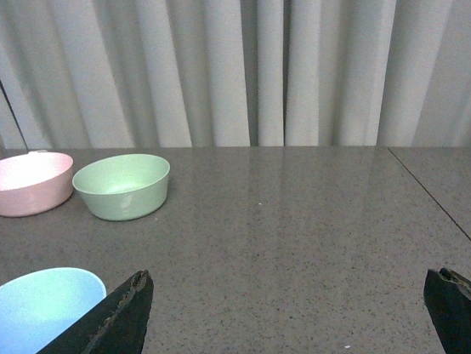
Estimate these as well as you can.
> How far forward is the blue cup, measured from the fingertips along where the gripper points?
Measured along the approach axis, the fingertips are short of the blue cup by 2.9 inches.
> left or right to line up w/ the blue cup?
With respect to the fingers, the blue cup is located on the left.
> Find how much the blue cup is above or below the end effector axis, per the wrist camera.
The TCP, moving up or down in the tool frame to center on the blue cup, needs to go 3.9 inches down.
